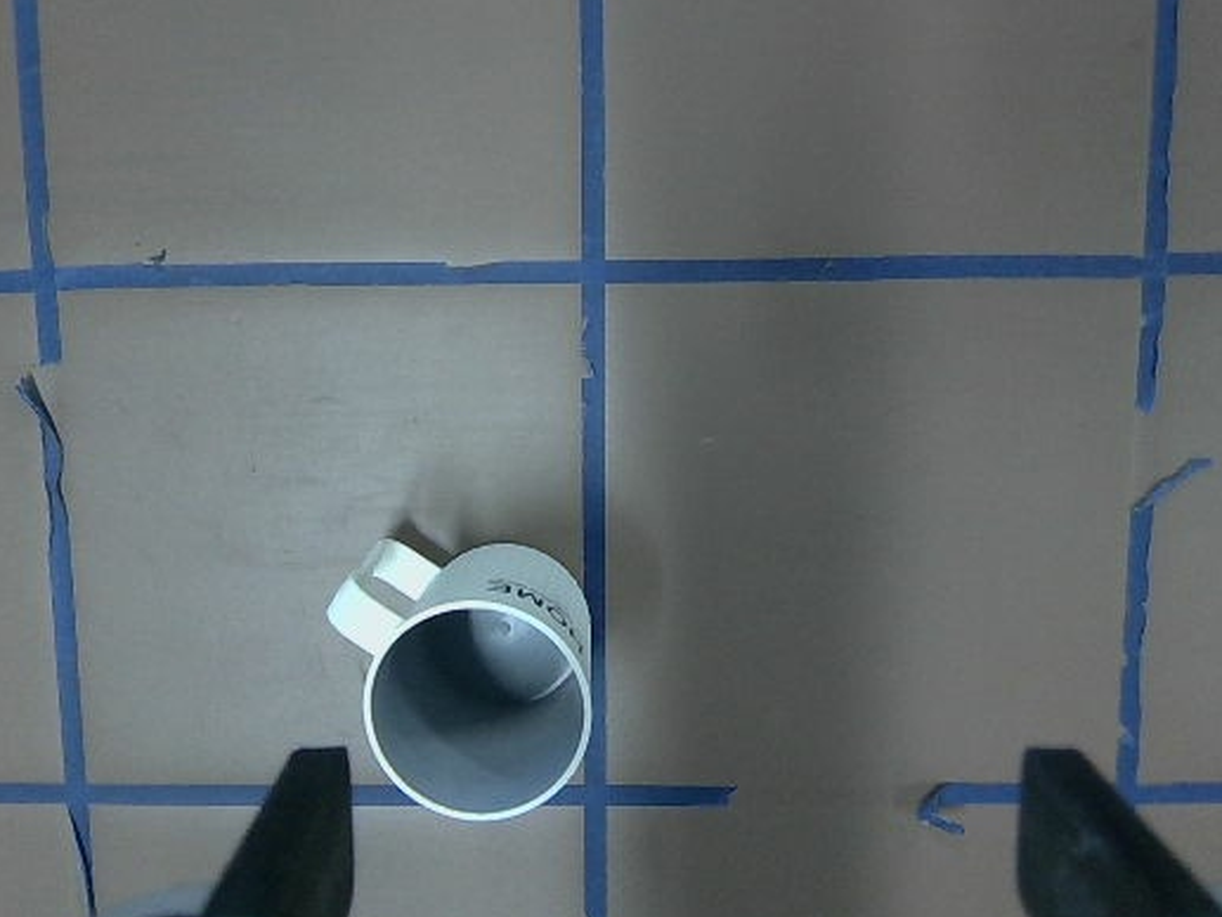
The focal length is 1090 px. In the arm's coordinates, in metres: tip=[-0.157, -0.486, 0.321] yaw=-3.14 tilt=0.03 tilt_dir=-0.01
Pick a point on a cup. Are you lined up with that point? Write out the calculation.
Cup: at (481, 710)
Going straight down, the gripper lands at: (640, 435)
Offset right in the picture: about -0.070 m
Offset up in the picture: about -0.119 m
Picture right, in the arm's axes = (cos(yaw), sin(yaw)) = (cos(-3.14), sin(-3.14)) = (-1.000, -0.002)
Picture up, in the arm's axes = (-sin(yaw), cos(yaw)) = (0.002, -1.000)
Move = offset right * picture right + offset up * picture up = -0.070 * (-1.000, -0.002) + (-0.119) * (0.002, -1.000) = (0.070, 0.119) m
Target = tip + move = (-0.157, -0.486) + (0.070, 0.119) = (-0.087, -0.367) m
Distance to move = sqrt(0.070^2 + 0.119^2) = 0.138 m
Lined up (within 0.02 m)? 0.138 >= 0.02, so no
